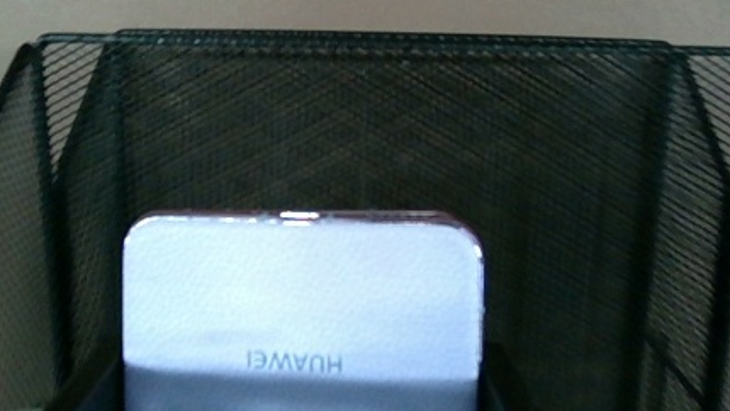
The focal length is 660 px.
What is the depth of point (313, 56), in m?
0.282
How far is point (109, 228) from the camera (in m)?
0.281
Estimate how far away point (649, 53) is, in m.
0.280
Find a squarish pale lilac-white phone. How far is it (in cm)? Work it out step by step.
Location: (303, 292)
Edges: (124, 371), (479, 371)
Apparent size = 479 − 124 = 355 px
Physical size ≈ 7.3 cm
Depth = focal length × physical size ÷ apparent size = 660 × 7.3 ÷ 355 = 13.6 cm
